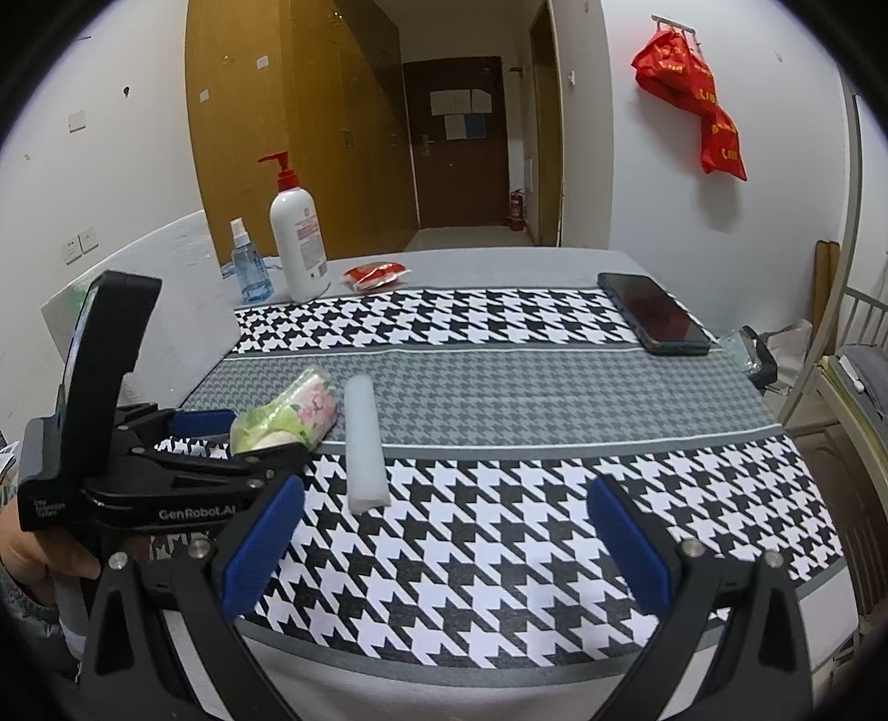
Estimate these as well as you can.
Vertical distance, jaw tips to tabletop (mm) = 51
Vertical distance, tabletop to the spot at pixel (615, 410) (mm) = 0
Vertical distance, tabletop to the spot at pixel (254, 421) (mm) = 38
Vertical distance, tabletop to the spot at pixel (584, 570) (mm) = 0
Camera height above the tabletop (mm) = 158
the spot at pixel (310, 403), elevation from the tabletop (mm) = 31
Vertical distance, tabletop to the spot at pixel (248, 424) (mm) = 38
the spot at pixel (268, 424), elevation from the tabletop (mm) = 35
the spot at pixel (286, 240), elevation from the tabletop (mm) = 87
